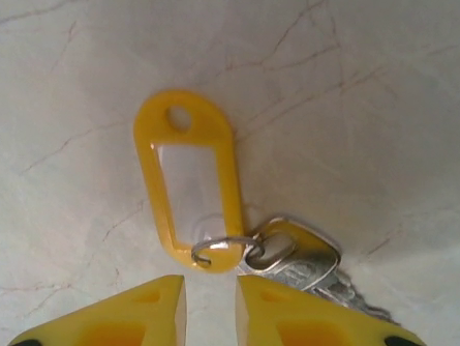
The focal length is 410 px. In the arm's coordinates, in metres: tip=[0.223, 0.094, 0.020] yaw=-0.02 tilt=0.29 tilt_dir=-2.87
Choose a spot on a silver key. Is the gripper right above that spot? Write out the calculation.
Silver key: at (301, 259)
Spot straight below the gripper: (222, 256)
Gap right in the picture ≈ 0.019 m
Gap up in the picture ≈ 0.004 m
Picture right, in the arm's axes = (cos(yaw), sin(yaw)) = (cos(-0.02), sin(-0.02)) = (1.000, -0.020)
Picture up, in the arm's axes = (-sin(yaw), cos(yaw)) = (0.020, 1.000)
Move = gap right × picture right + gap up × picture up = 0.019 × (1.000, -0.020) + 0.004 × (0.020, 1.000) = (0.019, 0.004) m
Goal = tip + move = (0.223, 0.094) + (0.019, 0.004) = (0.242, 0.098) m
Length of the move = √(0.019² + 0.004²) = 0.019 m
Lined up (within 0.02 m)? 0.019 < 0.02, so yes
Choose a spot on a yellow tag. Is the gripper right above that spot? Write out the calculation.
Yellow tag: at (179, 146)
Spot straight below the gripper: (222, 256)
Gap right in the picture ≈ -0.011 m
Gap up in the picture ≈ 0.031 m
Picture right, in the arm's axes = (cos(yaw), sin(yaw)) = (cos(-0.02), sin(-0.02)) = (1.000, -0.020)
Picture up, in the arm's axes = (-sin(yaw), cos(yaw)) = (0.020, 1.000)
Move = gap right × picture right + gap up × picture up = -0.011 × (1.000, -0.020) + 0.031 × (0.020, 1.000) = (-0.010, 0.031) m
Goal = tip + move = (0.223, 0.094) + (-0.010, 0.031) = (0.213, 0.125) m
Length of the move = √((-0.010)² + 0.031²) = 0.033 m
Lined up (within 0.02 m)? 0.033 ≥ 0.02, so no
